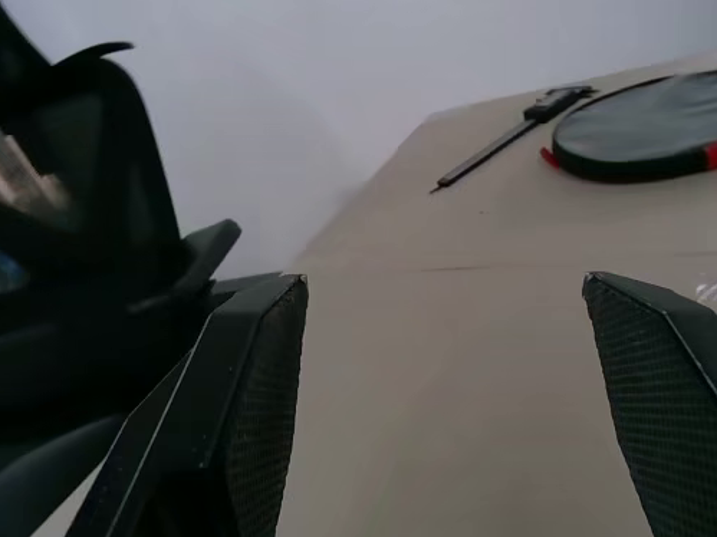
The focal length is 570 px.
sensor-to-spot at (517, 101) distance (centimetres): 66.9
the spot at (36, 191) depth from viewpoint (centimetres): 86.3
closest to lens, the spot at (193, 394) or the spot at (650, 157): spot at (193, 394)
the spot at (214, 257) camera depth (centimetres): 77.9
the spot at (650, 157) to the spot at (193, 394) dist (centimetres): 40.2
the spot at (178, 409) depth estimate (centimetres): 6.3
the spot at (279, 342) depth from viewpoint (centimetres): 8.1
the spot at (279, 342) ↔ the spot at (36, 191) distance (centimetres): 91.6
